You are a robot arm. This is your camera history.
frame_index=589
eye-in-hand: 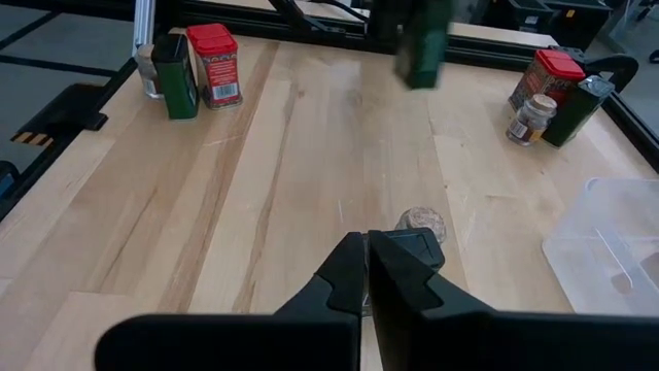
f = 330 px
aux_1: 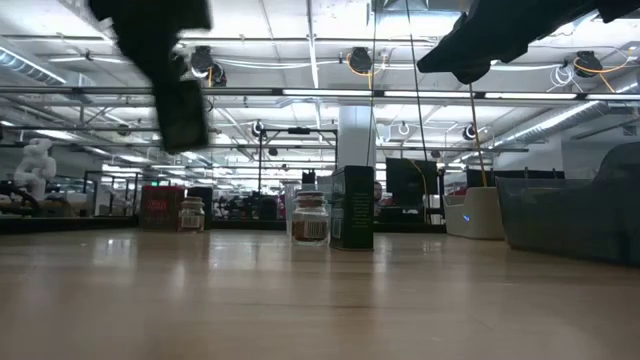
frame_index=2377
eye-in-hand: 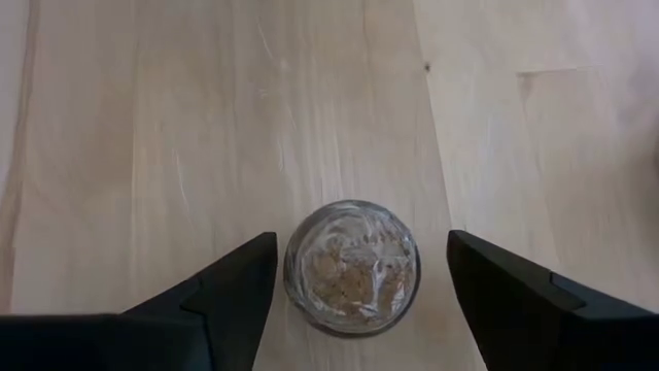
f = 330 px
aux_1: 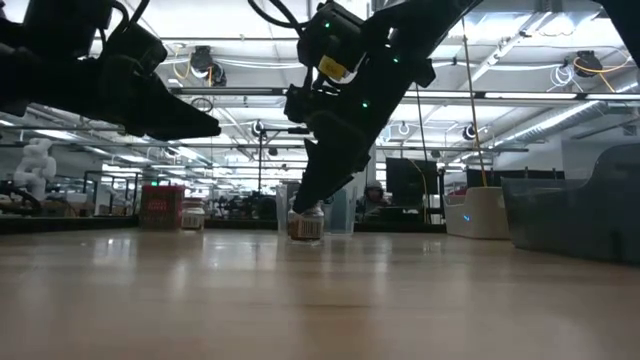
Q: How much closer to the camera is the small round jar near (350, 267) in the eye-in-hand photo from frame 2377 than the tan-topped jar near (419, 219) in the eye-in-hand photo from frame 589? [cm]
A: 18.4 cm
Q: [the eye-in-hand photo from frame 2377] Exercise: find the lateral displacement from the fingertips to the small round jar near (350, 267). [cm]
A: Left 0.6 cm
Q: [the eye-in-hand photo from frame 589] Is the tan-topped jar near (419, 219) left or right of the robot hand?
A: Right
